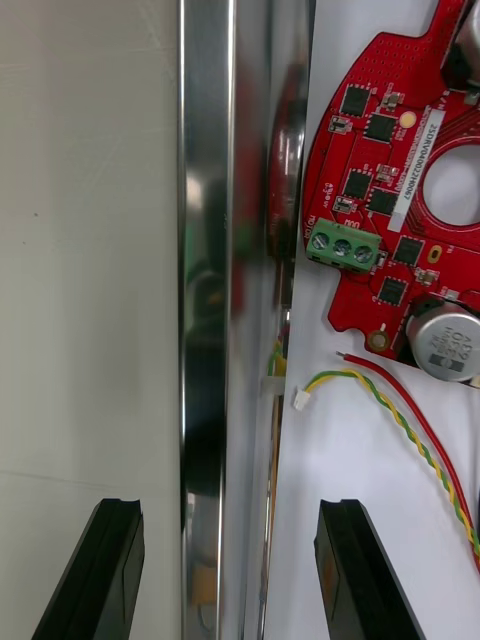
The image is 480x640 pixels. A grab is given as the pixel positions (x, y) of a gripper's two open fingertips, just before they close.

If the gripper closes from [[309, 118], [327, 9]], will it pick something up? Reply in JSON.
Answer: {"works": false, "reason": "misses"}

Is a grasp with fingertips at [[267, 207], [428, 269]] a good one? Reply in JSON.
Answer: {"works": false, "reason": "blocked"}

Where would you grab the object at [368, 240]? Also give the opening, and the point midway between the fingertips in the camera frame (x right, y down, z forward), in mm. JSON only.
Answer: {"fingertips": [[331, 287], [357, 197]], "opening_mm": 23, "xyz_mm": [28, -19, 98]}

